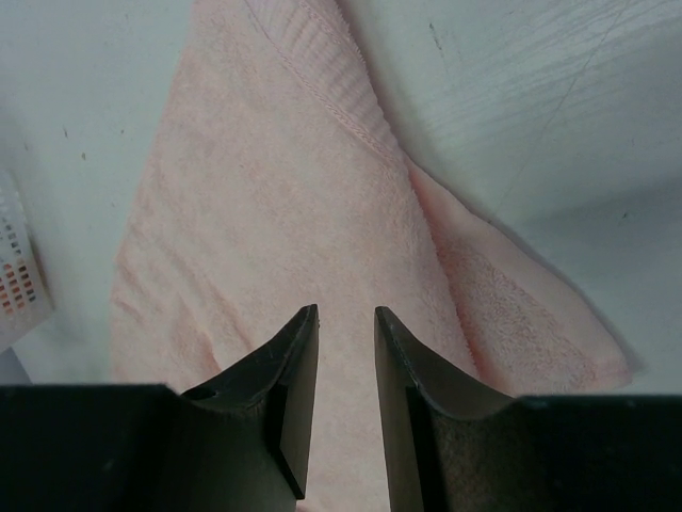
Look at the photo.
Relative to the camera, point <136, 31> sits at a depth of 249 mm.
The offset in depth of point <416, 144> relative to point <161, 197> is -118 mm.
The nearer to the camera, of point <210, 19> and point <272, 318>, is point <210, 19>.
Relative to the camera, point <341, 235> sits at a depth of 221 mm.
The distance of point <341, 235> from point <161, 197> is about 155 mm.
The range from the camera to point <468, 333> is 201 mm.
